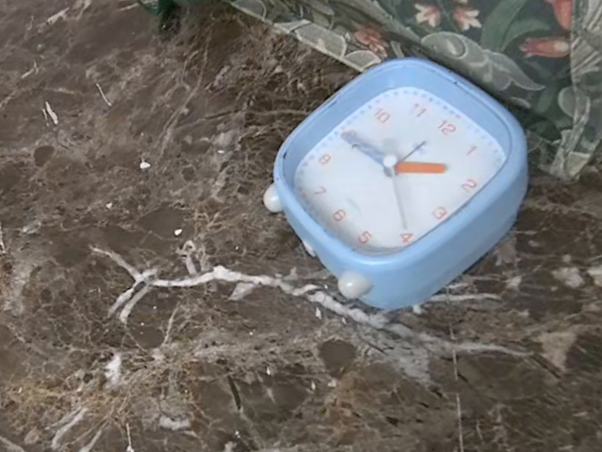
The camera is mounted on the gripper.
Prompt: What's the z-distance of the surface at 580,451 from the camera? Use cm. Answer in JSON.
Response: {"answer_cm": 22.4}

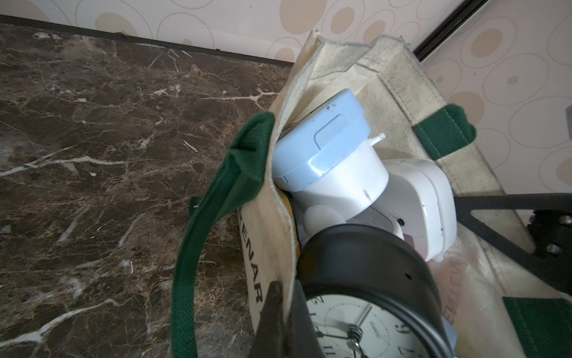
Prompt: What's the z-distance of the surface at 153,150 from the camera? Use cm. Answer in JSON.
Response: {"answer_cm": 28.6}

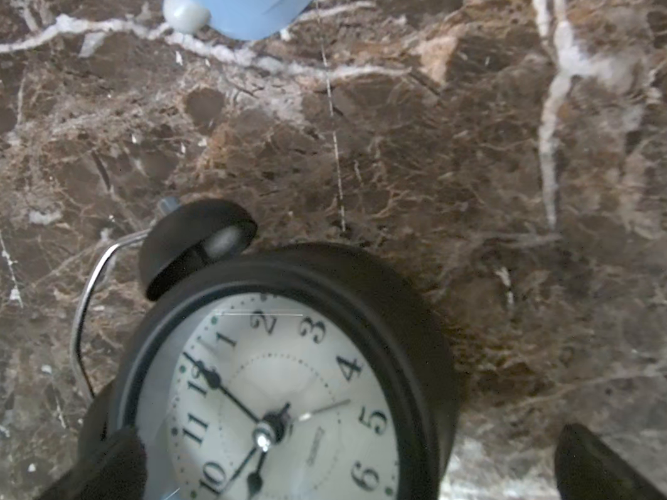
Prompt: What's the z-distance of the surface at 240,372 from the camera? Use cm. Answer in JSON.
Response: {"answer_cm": 10.9}

